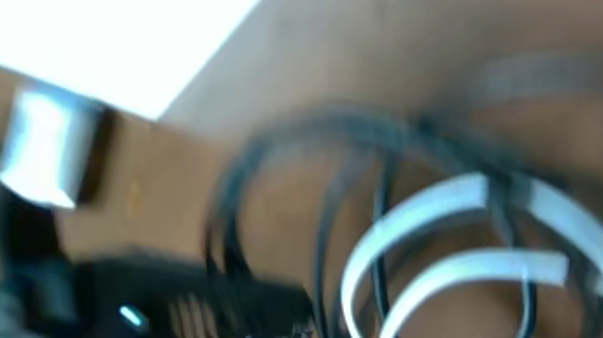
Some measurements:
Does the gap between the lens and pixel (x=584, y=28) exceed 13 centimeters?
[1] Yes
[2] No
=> 1
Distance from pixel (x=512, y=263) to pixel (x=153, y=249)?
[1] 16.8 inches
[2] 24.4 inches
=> 2
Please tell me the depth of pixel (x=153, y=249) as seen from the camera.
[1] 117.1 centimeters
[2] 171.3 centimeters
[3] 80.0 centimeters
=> 3
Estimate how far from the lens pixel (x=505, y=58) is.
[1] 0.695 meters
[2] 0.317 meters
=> 2
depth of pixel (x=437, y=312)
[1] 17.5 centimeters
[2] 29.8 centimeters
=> 2
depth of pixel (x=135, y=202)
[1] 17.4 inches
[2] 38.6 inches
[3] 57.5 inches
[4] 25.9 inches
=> 2
